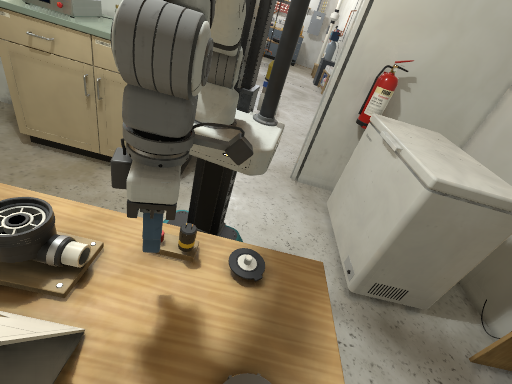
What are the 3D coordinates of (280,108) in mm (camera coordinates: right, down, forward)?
(405, -1381, 4364)

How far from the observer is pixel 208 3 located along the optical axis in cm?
22.8

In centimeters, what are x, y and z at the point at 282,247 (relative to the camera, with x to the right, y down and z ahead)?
(17.6, 36.9, 175.6)

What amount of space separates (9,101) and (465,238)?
3443 millimetres

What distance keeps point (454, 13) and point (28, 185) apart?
291.5 cm

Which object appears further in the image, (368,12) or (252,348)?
(368,12)

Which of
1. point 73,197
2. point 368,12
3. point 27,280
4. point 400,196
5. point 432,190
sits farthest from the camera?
point 368,12

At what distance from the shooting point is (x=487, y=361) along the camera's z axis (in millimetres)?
1409

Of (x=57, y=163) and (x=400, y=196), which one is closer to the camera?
(x=400, y=196)

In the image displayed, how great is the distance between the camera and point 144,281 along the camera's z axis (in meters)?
0.417

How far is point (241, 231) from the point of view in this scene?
1776mm

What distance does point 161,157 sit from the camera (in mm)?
259

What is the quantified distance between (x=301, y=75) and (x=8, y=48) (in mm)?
7155

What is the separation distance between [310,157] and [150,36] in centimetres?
225.7

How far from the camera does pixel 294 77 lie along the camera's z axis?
7061 mm

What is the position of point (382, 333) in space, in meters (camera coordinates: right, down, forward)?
(0.684, 0.765, 1.427)

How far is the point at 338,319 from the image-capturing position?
4.676 ft

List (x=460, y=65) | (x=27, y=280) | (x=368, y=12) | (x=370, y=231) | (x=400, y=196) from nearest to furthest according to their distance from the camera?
(x=27, y=280) → (x=400, y=196) → (x=370, y=231) → (x=368, y=12) → (x=460, y=65)

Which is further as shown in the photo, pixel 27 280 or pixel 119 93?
pixel 119 93

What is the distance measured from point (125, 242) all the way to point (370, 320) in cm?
147.2

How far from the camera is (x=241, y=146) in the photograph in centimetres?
28.2

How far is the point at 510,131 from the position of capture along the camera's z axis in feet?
6.075

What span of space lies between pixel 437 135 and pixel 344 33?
21.015 ft
